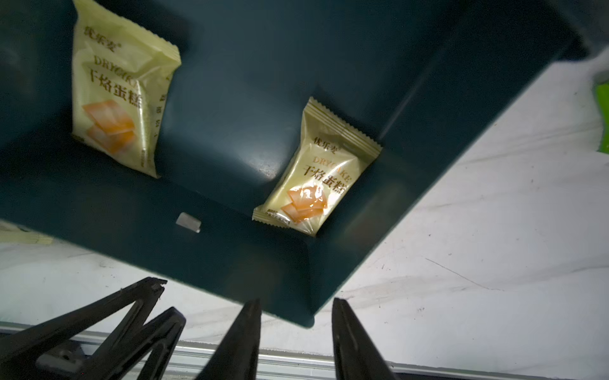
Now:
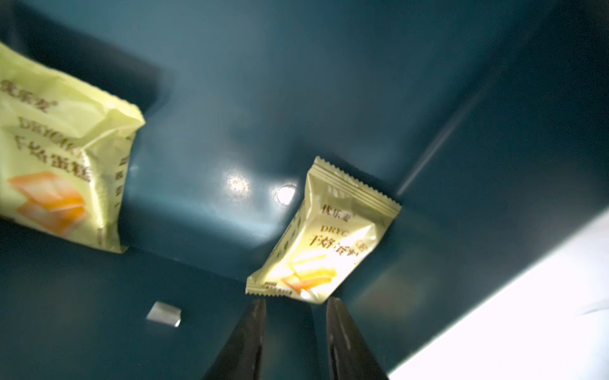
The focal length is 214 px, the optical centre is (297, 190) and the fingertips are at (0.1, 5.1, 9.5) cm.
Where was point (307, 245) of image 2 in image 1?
[302, 174]
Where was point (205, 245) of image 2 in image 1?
[221, 180]
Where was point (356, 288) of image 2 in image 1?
[343, 220]
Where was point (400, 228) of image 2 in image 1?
[380, 167]
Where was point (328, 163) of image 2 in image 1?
[320, 104]
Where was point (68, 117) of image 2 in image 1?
[128, 56]
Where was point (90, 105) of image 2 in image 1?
[143, 48]
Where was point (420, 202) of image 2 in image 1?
[398, 146]
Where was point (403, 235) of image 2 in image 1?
[382, 173]
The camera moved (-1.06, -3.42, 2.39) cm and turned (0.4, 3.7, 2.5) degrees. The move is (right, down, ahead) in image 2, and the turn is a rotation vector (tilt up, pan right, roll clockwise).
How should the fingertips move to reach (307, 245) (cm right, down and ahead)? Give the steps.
Match in image 1: (302, 174)
Lens distortion: small
Corrected for the turn = (302, 174) rotated by (-0.4, -3.7, -2.5) degrees = (288, 176)
Disparity in y = 176 − 245 = -69 px
Pixels from centre = 176 − 190 = -14 px
Depth = (focal length × move down − pixels from centre × move ahead) / disparity = (214 × (-3.42) − (-14) × 2.39) / (-69) = (-731.88 − (-33.46)) / (-69) = -698.42 / (-69) = 10.1 cm
Right of the camera ≈ 0.5 cm
Down from the camera ≈ 2.4 cm
From the fingertips = (right, down, depth) − fingertips = (0.5, 2.4, 10.1) − (0.1, 5.1, 9.5) = (0.4, -2.7, 0.6) cm
Would closing now pinch that exact spot? no
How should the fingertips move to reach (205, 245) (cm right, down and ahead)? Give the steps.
Match in image 1: (221, 180)
Lens distortion: small, but non-square pixels can throw off triangulation
Depth ≈ 12.8 cm
Right of the camera ≈ -5.5 cm
Down from the camera ≈ 3.1 cm
From the fingertips = (right, down, depth) − fingertips = (-5.5, 3.1, 12.8) − (0.1, 5.1, 9.5) = (-5.6, -2.0, 3.3) cm
Would closing now pinch that exact spot? no
